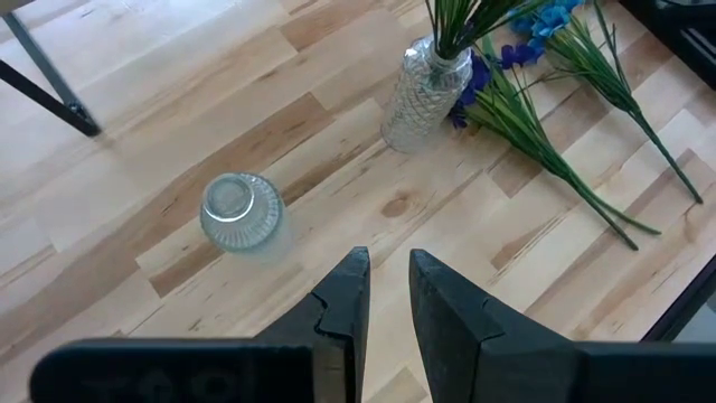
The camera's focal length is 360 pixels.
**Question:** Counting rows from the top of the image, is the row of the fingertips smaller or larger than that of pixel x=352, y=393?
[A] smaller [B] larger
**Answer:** [A] smaller

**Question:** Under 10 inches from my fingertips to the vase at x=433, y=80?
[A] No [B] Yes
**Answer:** [B] Yes

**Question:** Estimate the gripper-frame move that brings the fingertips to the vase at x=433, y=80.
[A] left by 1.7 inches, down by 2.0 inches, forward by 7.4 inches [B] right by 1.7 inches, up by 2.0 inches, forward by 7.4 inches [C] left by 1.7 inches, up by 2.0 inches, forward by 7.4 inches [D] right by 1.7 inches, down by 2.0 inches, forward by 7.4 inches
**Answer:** [B] right by 1.7 inches, up by 2.0 inches, forward by 7.4 inches

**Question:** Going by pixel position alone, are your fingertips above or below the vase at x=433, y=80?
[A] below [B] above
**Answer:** [A] below

